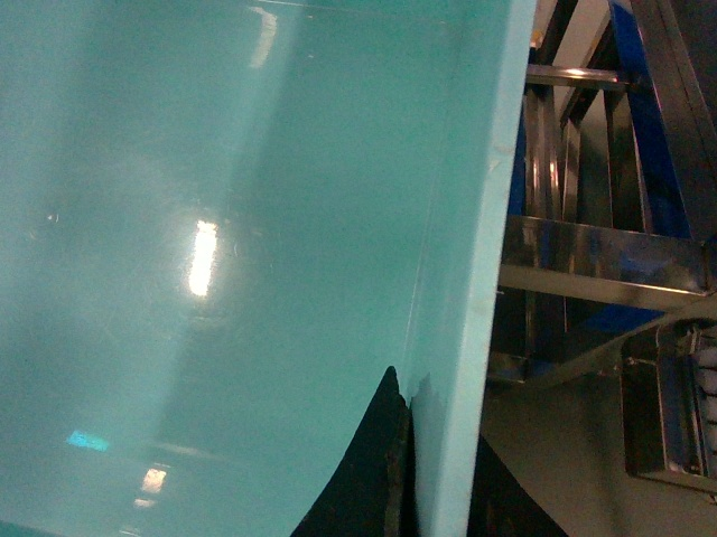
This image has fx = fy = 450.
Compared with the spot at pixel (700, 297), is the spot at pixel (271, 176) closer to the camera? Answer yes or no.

yes

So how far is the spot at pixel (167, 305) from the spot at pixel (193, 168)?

~55 millimeters

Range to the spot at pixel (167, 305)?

Maybe 169 millimeters.

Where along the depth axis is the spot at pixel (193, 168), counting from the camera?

177 millimeters.

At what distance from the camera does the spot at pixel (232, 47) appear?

Maybe 184 millimeters.

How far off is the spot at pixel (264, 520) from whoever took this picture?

Maybe 150 millimeters.

